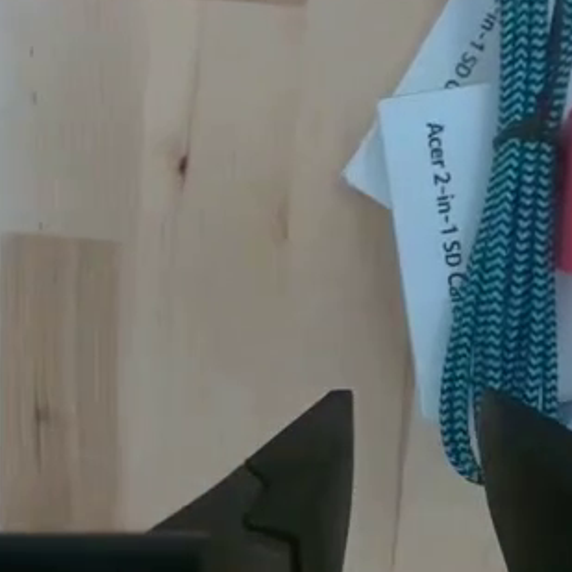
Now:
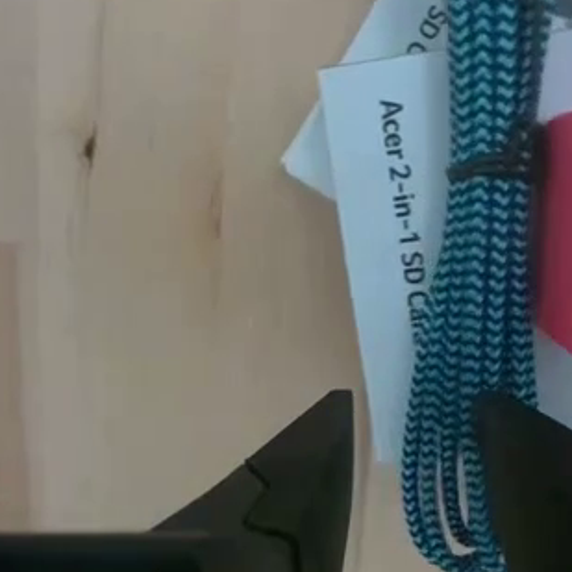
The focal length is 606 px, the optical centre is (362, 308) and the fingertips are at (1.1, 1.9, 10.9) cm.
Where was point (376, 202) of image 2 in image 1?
[423, 202]
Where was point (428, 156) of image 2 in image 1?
[465, 165]
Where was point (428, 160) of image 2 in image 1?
[465, 168]
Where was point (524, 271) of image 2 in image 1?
[546, 217]
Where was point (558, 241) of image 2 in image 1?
out of view
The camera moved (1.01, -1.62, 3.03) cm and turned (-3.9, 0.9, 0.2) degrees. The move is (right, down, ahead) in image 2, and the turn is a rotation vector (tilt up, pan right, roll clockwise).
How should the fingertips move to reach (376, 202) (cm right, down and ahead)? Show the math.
Same point in image 1: (423, 202)
Lens distortion: small
Corrected for the turn = (423, 202) rotated by (3.9, -0.9, -0.2) degrees = (414, 159)
Disparity in y = 159 - 202 = -43 px
Pixels from centre = 159 - 308 = -149 px
Depth = (focal length * move down - pixels from centre * move ahead) / disparity = (606 * (-1.62) - (-149) * 3.03) / (-43) = (-981.72 - (-451.47)) / (-43) = -530.25 / (-43) = 12.3 cm
Right of the camera = (x - centre x) * depth / focal length = (376 - 362) * 12.3 / 606 = 0.3 cm
Down from the camera = (y - centre y) * depth / focal length = (202 - 308) * 12.3 / 606 = -2.2 cm
Offset = (right, down, depth) - fingertips = (0.3, -2.2, 12.3) - (1.1, 1.9, 10.9) = (-0.8, -4.1, 1.4) cm
Between the fingers? no
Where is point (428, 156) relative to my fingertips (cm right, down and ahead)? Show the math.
Same point in image 1: (465, 165)
Lens distortion: small
Corrected for the turn = (465, 165) rotated by (3.9, -0.9, -0.2) degrees = (456, 121)
Disparity in y = 121 - 156 = -35 px
Pixels from centre = 121 - 308 = -187 px
Depth = (focal length * move down - pixels from centre * move ahead) / disparity = (606 * (-1.62) - (-187) * 3.03) / (-35) = (-981.72 - (-566.61)) / (-35) = -415.11 / (-35) = 11.9 cm
Right of the camera = (x - centre x) * depth / focal length = (428 - 362) * 11.9 / 606 = 1.3 cm
Down from the camera = (y - centre y) * depth / focal length = (156 - 308) * 11.9 / 606 = -3.0 cm
Offset = (right, down, depth) - fingertips = (1.3, -3.0, 11.9) - (1.1, 1.9, 10.9) = (0.2, -4.9, 1.0) cm
Between the fingers? no
